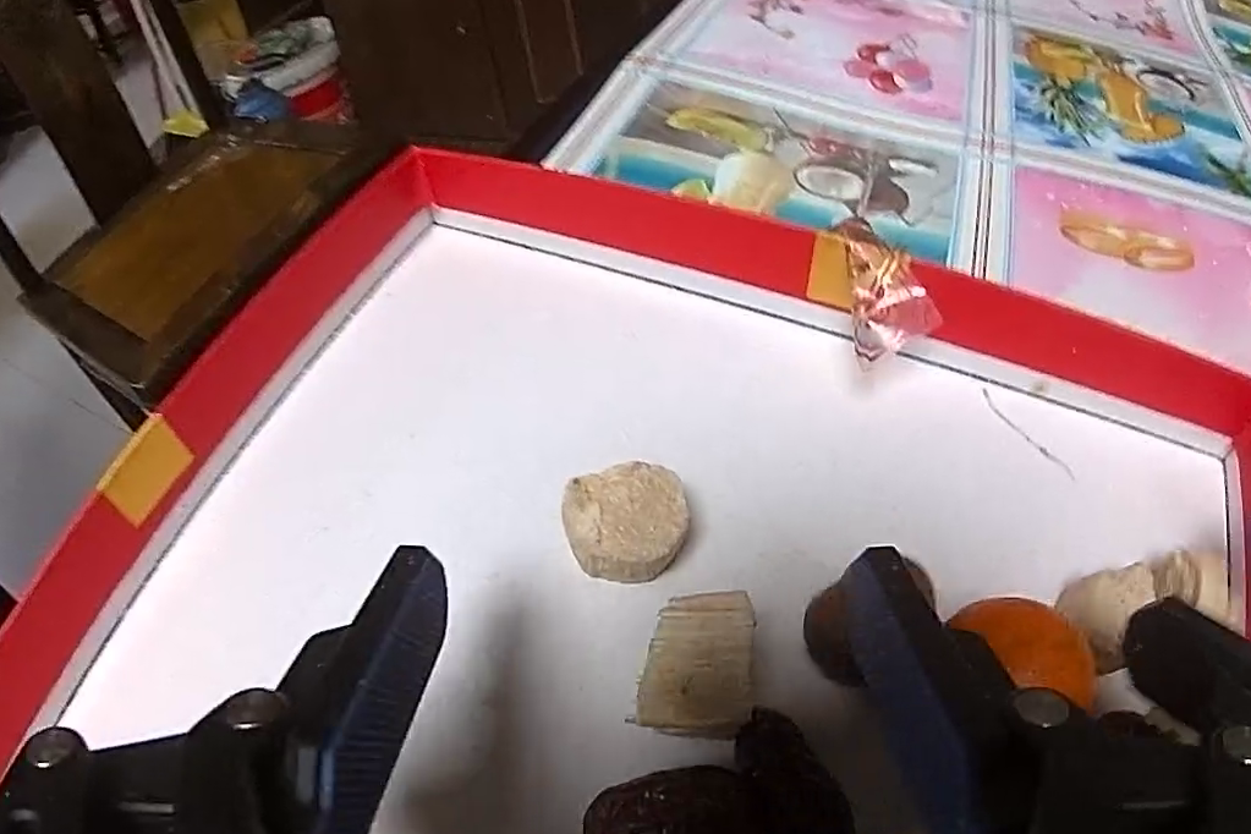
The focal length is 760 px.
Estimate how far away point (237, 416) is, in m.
0.18
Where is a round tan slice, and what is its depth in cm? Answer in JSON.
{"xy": [629, 519], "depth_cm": 14.7}
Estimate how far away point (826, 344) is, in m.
0.19
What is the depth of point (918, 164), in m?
0.26
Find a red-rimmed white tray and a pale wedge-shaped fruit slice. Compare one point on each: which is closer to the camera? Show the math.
Red-rimmed white tray: at (535, 390), depth ≈ 18.8 cm
Pale wedge-shaped fruit slice: at (700, 665), depth ≈ 11.5 cm
Comparison: 11.5 < 18.8
Closer: pale wedge-shaped fruit slice
